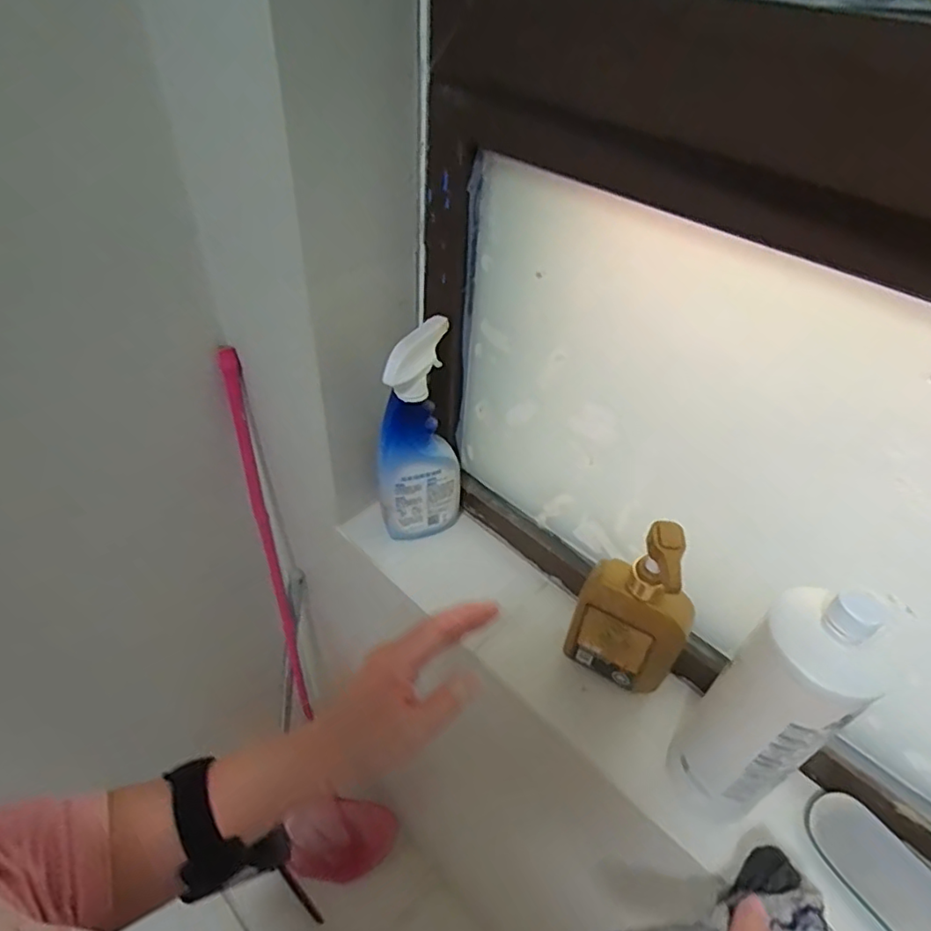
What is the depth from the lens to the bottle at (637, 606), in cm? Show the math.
Edge pixels: (682, 526), (598, 674)
Physical size across the line of sight ≈ 14.1 cm
Size in pixels = √((682 - 598)² + (674 - 526)²) = 170 px
Focal length ≈ 590 px
Depth = focal length × physical size / size in pixels = 590 × 14.1 / 170 = 48.9 cm
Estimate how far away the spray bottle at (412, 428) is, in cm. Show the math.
Edge pixels: (419, 325), (419, 539)
Physical size across the line of sight ≈ 22.1 cm
Size in pixels = 539 - 325 = 214 px
Depth = focal length × physical size / size in pixels = 590 × 22.1 / 214 = 60.9 cm
